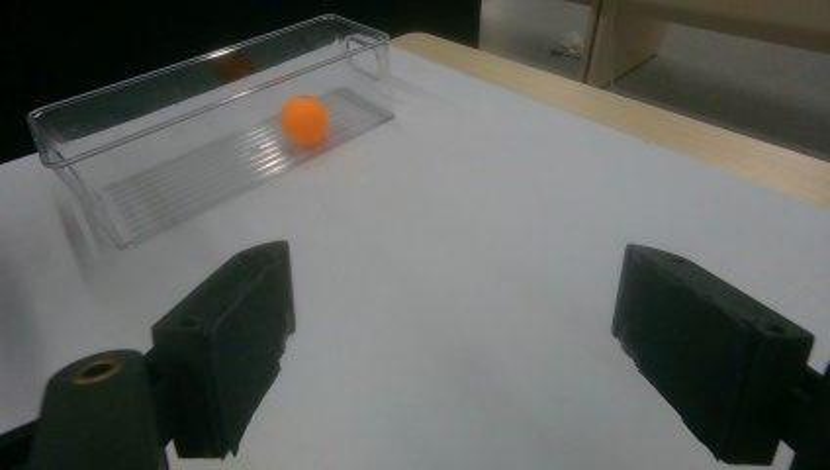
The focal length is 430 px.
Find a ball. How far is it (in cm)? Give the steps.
Position in the image: (304, 120)
Edges: (304, 96), (304, 147)
Apparent size = 147 − 96 = 51 px
Real size ≈ 4.2 cm
Distance from the camera = focal length × real size / apparent size = 430 × 4.2 / 51 = 35.4 cm
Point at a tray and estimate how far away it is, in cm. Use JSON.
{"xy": [128, 210], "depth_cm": 32.5}
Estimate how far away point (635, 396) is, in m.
0.200
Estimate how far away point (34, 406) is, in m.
0.220
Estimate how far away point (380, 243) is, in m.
0.285
